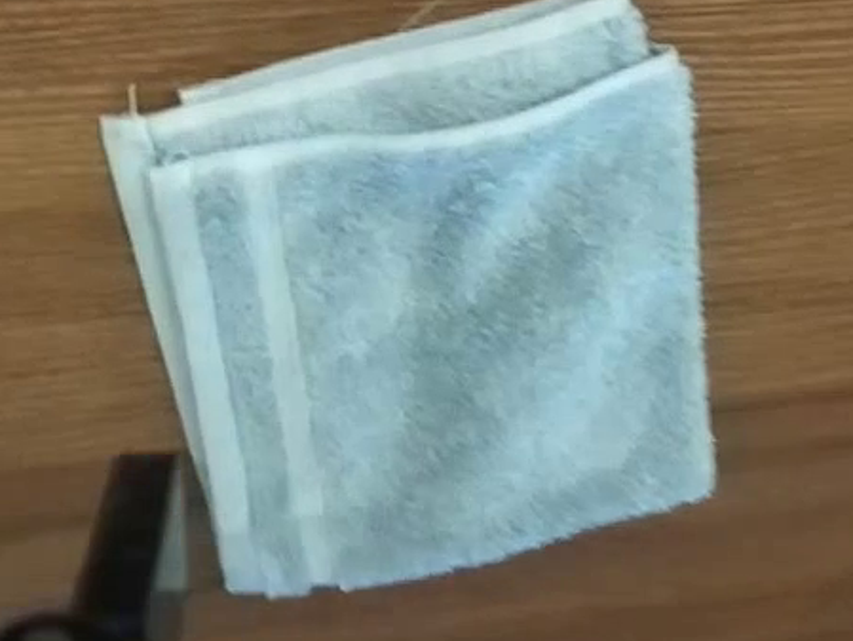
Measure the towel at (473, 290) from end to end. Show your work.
Physical size: about 18.1 cm
Endpoints: (166, 367), (697, 234)
Size in pixels = sqrt((697 - 166)^2 + (367 - 234)^2) = 547 px
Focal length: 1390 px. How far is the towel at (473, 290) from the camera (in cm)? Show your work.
Distance from the camera = focal length * physical size / size in pixels = 1390 * 18.1 / 547 = 46.0 cm
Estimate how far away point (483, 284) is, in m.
0.453
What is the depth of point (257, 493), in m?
0.478
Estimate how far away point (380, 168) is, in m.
0.434
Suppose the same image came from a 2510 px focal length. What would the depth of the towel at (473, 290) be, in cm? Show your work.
Distance from the camera = focal length * physical size / size in pixels = 2510 * 18.1 / 547 = 83.1 cm
